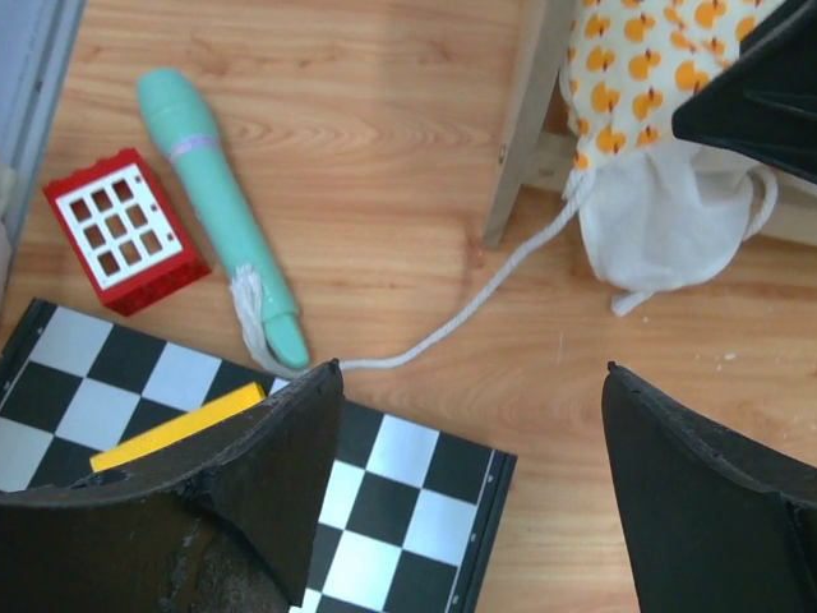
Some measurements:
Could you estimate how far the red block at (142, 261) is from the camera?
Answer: About 35.5 cm.
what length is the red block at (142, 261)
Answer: It comes to about 10.0 cm.
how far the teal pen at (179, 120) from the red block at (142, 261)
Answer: It comes to 10.1 cm.
